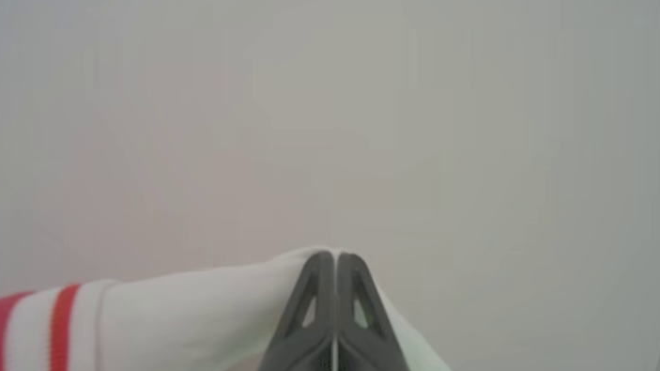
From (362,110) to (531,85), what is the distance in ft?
0.31

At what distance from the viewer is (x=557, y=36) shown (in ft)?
0.82

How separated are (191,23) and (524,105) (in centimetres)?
19.1

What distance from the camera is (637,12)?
0.25 metres

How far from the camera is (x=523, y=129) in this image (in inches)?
10.01

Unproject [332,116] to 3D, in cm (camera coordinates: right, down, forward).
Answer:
(0.1, -3.8, 25.7)

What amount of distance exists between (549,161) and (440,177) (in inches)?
2.41

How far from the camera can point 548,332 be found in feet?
0.87

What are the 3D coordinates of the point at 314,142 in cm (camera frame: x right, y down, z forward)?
(-0.9, -2.4, 25.8)

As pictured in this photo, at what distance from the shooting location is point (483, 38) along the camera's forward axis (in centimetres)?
25.2

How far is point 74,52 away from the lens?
263mm

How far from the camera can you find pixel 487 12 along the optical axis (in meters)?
0.25

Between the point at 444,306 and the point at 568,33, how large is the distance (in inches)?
6.57

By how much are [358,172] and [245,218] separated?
6.9cm

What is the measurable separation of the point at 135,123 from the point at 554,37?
24.0cm

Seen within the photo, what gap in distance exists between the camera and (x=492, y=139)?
25.5 cm

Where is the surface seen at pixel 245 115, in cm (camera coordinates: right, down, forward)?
(-4.8, -3.9, 25.9)

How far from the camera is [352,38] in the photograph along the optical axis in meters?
0.25
